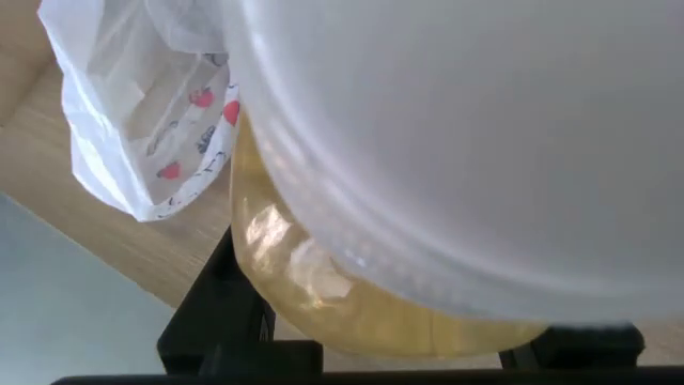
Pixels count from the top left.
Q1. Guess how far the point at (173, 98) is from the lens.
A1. 475 mm

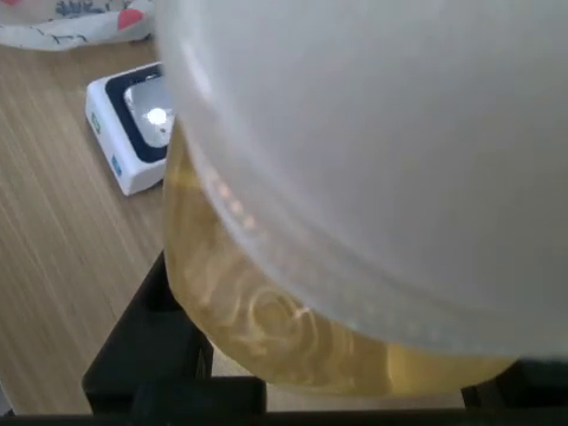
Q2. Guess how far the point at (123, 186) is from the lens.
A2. 358 mm

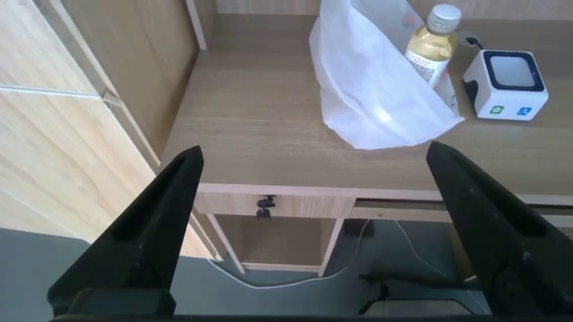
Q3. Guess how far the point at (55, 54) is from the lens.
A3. 344 mm

